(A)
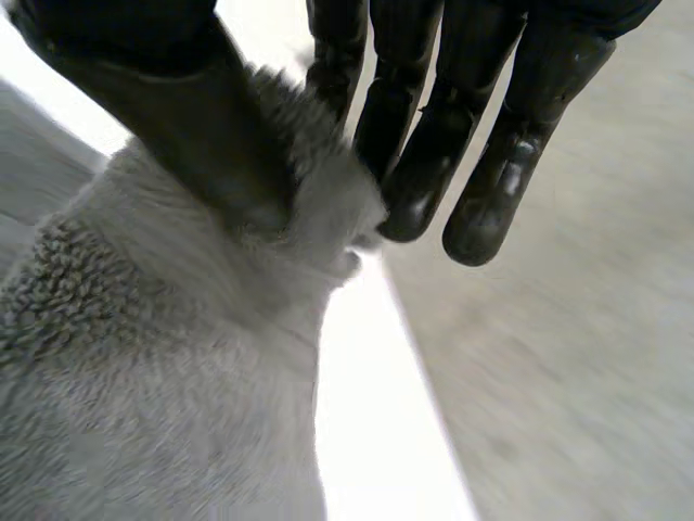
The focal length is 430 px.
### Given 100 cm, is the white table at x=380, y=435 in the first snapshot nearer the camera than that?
yes

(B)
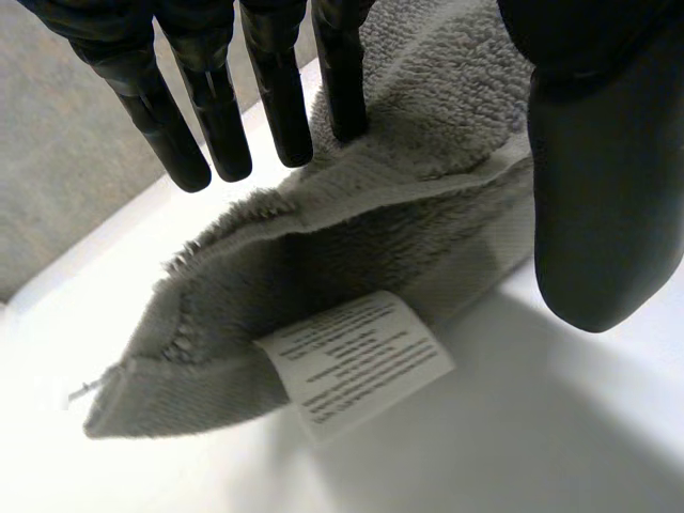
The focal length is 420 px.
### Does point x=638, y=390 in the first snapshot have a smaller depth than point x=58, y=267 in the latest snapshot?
yes

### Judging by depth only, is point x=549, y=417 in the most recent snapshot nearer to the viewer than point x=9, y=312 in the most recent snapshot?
yes

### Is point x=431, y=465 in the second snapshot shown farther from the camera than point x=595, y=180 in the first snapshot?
no

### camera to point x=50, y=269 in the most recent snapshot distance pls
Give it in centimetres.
58

